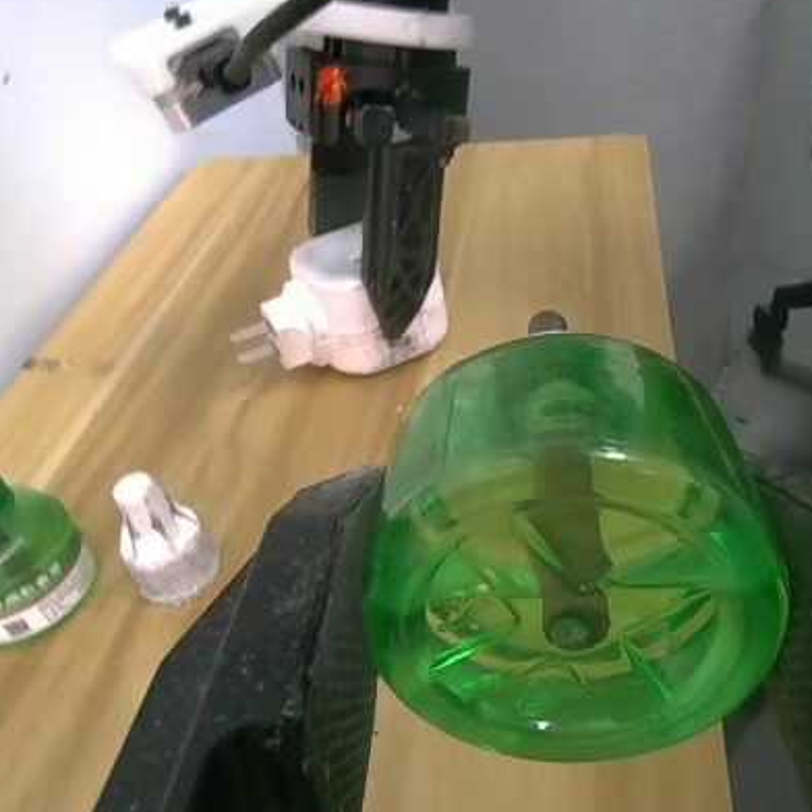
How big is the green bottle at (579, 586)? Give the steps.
Real span ≈ 5.0 cm
Endpoints: (556, 759), (613, 340)
Apparent span = √((613 − 556)² + (759 − 340)²) = 423 px
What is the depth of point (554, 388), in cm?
9.1
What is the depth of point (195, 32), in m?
0.240
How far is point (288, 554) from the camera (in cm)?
7.6
